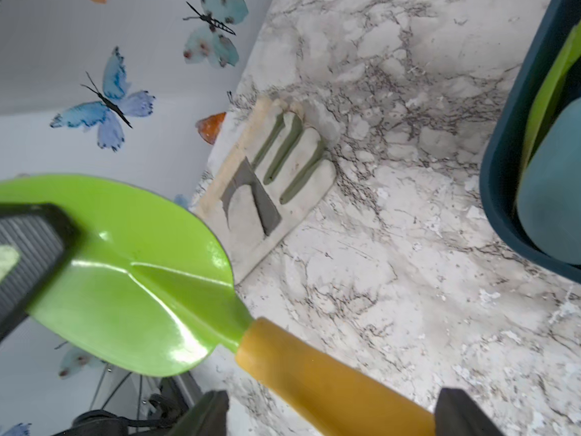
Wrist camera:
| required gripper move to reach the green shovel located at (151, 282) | 62 millimetres to the left, 15 millimetres up and 36 millimetres forward |
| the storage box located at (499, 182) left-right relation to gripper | Right |
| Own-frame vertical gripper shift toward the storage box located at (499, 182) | Up |
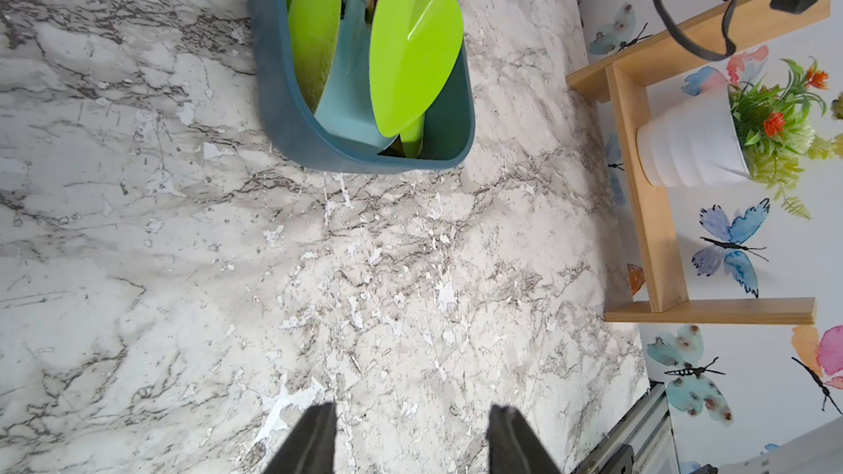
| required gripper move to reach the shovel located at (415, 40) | 3 millimetres to the right, 61 millimetres up and 215 millimetres forward |
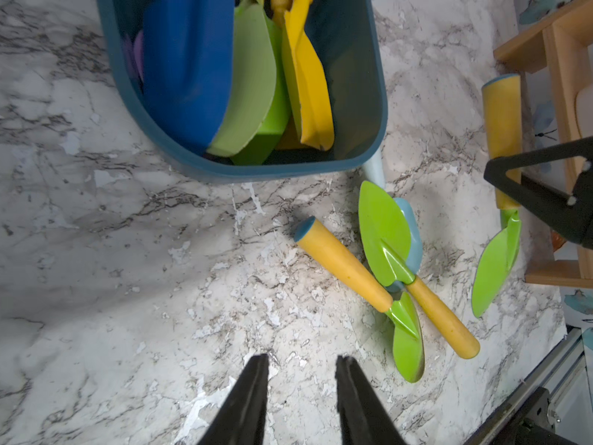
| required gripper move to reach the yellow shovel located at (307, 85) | 5 millimetres to the right, 93 millimetres up and 162 millimetres forward |
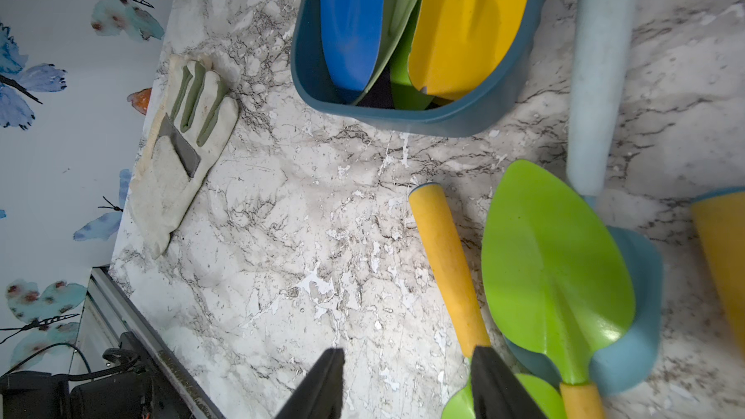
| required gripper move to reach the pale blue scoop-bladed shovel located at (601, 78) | 97 millimetres to the right, 80 millimetres up and 87 millimetres forward |
